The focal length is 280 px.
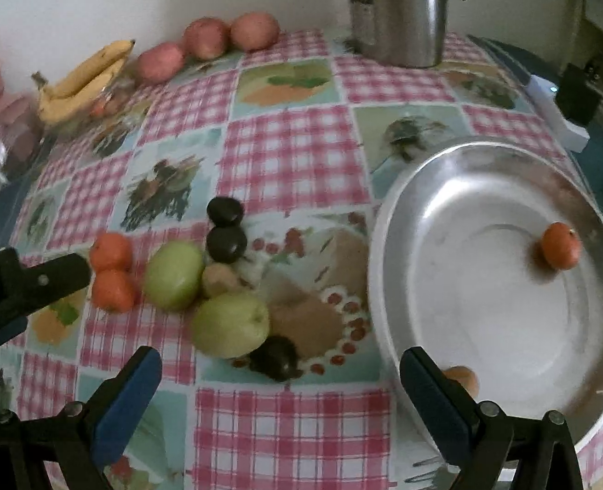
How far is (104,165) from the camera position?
0.288 m

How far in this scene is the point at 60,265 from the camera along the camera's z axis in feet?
0.323

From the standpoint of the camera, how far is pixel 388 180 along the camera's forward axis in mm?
211

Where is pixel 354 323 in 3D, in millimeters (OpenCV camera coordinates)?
(33, 48, 168)

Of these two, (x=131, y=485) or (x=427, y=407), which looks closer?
(x=427, y=407)

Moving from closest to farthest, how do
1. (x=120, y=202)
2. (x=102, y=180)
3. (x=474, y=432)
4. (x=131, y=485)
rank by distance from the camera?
1. (x=474, y=432)
2. (x=131, y=485)
3. (x=120, y=202)
4. (x=102, y=180)

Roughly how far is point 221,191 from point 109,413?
0.651ft

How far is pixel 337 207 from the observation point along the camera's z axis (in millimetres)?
206

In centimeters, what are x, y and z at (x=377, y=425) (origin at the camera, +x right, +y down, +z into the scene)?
(4.7, 10.3, 13.6)

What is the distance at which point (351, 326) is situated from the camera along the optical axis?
16.7cm

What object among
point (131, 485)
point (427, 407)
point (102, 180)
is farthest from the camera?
point (102, 180)

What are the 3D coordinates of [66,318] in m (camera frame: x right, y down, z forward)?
(-0.228, 0.067, 0.198)

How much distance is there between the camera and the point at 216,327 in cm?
14.2

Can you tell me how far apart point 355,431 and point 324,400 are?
0.027 m

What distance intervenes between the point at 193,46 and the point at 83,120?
0.229m

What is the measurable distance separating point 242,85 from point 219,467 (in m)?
0.379

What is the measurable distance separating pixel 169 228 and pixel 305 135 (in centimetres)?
14.6

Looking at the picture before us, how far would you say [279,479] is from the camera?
12.5cm

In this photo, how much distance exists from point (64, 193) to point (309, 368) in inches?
15.28

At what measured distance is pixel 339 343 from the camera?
6.44 inches

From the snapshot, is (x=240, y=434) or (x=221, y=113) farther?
(x=221, y=113)

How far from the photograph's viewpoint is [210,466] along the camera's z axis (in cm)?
13.2
